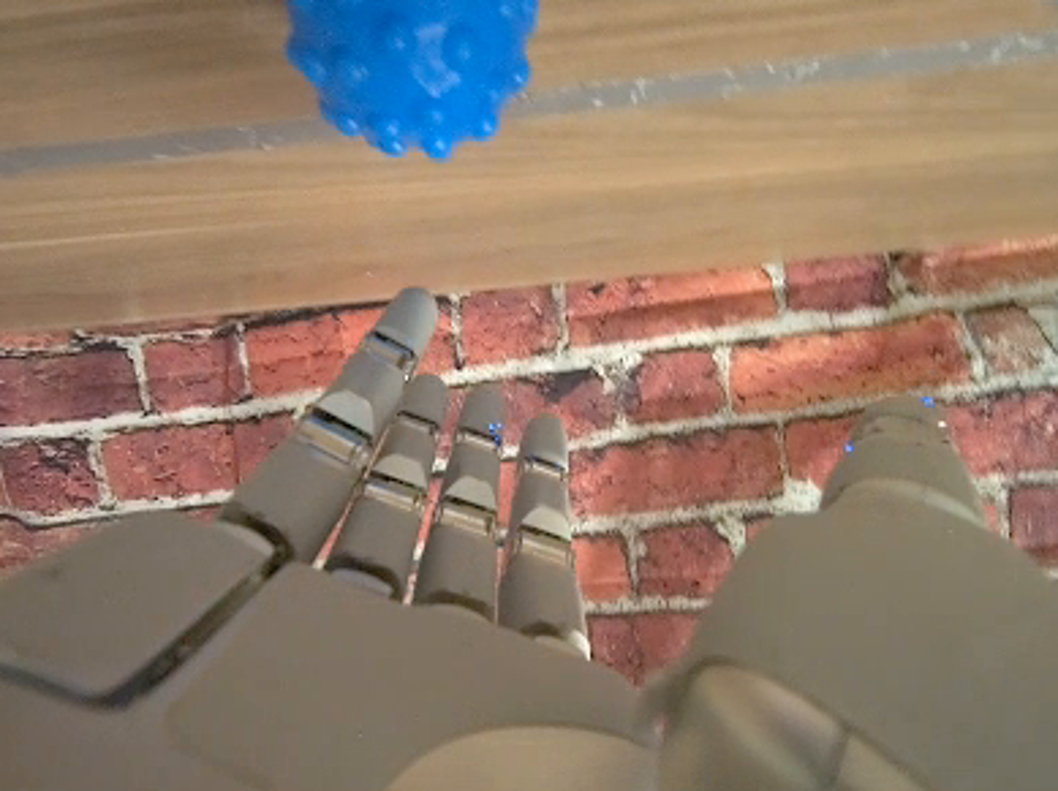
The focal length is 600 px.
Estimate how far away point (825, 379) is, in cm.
50.5
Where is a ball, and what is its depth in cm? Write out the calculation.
Position in the image: (417, 50)
Endpoints: (289, 61), (529, 61)
Span in the image = 529 - 289 = 240 px
True span ≈ 5.5 cm
Depth = focal length * true span / span in the image = 600 * 5.5 / 240 = 13.8 cm
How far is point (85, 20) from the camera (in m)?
0.184
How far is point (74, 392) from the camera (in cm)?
53.1
